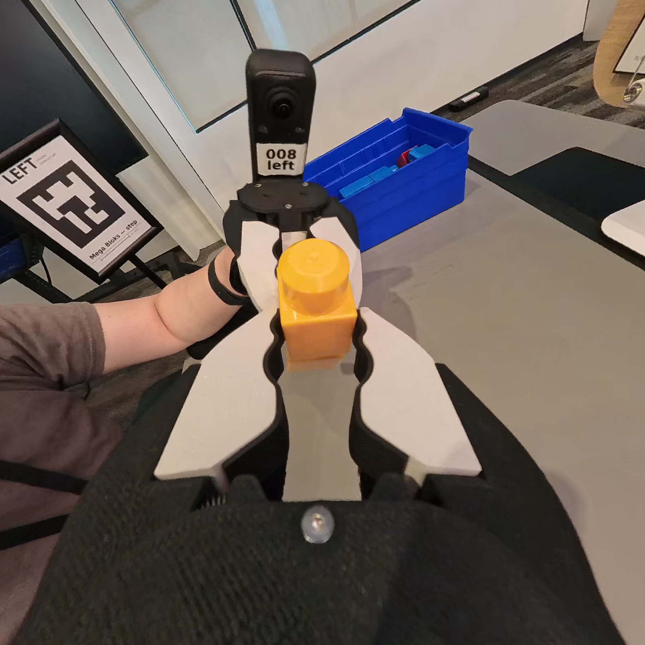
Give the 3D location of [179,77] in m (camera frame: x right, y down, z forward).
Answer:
(-1.069, -1.827, 2.163)

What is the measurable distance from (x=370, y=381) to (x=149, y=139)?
2632 mm

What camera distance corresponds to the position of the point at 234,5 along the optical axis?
6.481 feet

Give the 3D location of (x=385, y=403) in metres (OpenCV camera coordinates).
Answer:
(0.017, 0.023, 0.079)

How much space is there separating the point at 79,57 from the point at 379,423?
2.77 metres

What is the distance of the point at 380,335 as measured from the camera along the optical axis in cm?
10.7

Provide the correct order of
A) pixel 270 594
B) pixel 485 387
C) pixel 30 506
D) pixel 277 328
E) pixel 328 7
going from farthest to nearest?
pixel 328 7 → pixel 30 506 → pixel 485 387 → pixel 277 328 → pixel 270 594

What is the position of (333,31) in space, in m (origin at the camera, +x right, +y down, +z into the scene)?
(0.082, -2.153, 2.147)

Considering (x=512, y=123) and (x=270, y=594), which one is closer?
(x=270, y=594)

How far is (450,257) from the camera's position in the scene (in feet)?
1.28

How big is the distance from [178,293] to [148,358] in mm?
120

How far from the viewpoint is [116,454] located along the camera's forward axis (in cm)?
6.5

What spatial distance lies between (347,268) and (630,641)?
25.7 cm

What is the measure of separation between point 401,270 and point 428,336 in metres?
0.12

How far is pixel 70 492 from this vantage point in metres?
0.31

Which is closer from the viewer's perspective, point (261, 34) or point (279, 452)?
point (279, 452)

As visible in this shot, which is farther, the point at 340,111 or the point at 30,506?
the point at 340,111

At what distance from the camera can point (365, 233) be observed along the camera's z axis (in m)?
0.45

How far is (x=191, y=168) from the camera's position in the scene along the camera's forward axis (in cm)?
245.8

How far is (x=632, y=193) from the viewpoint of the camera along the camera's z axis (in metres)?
0.34

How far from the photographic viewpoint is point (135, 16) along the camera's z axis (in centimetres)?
193.5

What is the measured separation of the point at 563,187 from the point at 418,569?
51.1 cm

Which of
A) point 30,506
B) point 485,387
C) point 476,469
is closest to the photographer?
point 476,469
